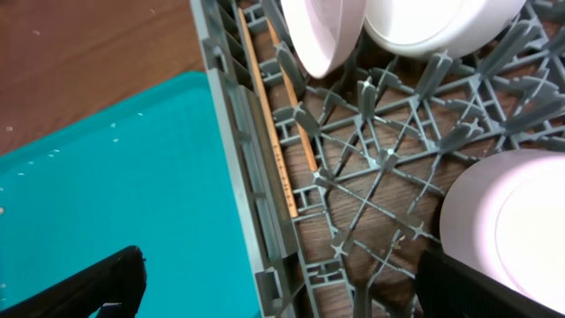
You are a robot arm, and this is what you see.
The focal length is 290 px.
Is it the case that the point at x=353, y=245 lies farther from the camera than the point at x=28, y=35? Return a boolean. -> false
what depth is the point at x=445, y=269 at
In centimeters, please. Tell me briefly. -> Roughly 8.0 cm.
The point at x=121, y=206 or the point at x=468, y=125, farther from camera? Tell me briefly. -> Probably the point at x=121, y=206.
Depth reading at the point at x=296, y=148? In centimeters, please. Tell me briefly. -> It's 30.0 cm away.
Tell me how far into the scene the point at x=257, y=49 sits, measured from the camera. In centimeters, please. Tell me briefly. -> Roughly 33.0 cm.
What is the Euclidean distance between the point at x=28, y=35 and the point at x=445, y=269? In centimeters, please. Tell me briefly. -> Around 64.2 cm, point to point.
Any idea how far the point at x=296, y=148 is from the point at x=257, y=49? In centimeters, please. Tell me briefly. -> Around 12.7 cm, point to point.
